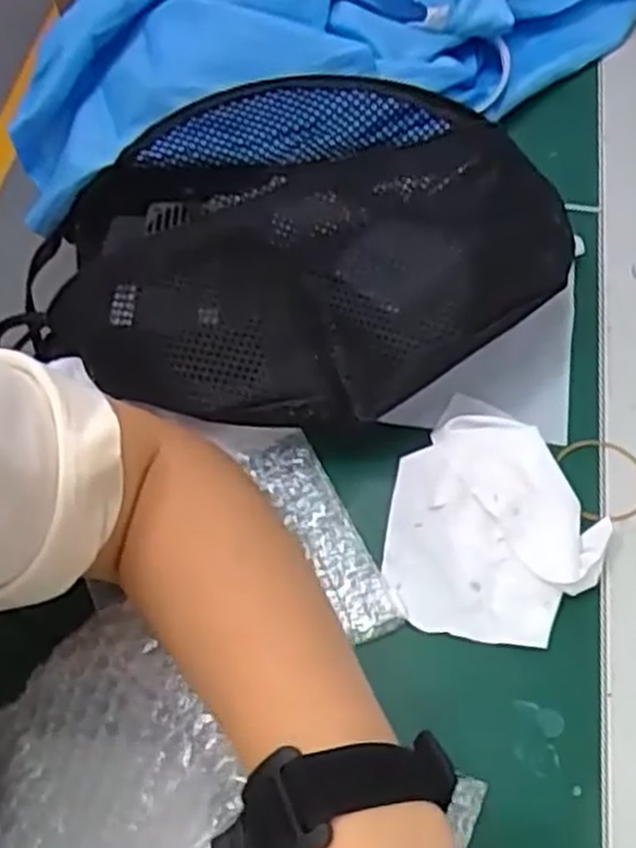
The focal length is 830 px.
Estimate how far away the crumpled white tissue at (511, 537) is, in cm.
40.6
